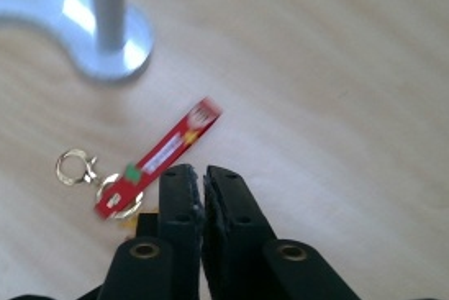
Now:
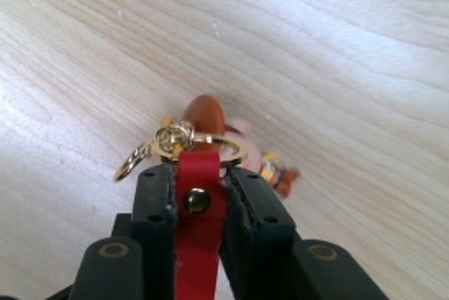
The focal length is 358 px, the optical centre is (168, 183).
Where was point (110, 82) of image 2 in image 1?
[56, 244]
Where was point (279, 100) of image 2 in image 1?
hidden
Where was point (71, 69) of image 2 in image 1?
[29, 233]
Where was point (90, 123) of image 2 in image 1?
[37, 273]
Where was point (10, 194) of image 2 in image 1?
out of view
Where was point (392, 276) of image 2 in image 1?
out of view
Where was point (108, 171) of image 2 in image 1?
out of view
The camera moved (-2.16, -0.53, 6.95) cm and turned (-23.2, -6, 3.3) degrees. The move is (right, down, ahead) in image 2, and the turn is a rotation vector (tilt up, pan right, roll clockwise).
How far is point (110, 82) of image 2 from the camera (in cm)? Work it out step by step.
Same point in image 1: (56, 244)
Lens distortion: small
With the camera's turn undone = (56, 244) rotated by (23.2, 6, -3.3) degrees = (95, 102)
Disparity in y = 102 - 82 = 20 px
Pixels from centre = 102 - 183 = -81 px
Depth = (focal length * move down - pixels from centre * move ahead) / disparity = (358 * (-0.53) - (-81) * 6.95) / 20 = (-189.74 - (-562.95)) / 20 = 373.21 / 20 = 18.7 cm
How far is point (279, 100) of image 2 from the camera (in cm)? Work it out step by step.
Same point in image 1: hidden, so can't triangulate
Depth by eye ≈ 18.2 cm
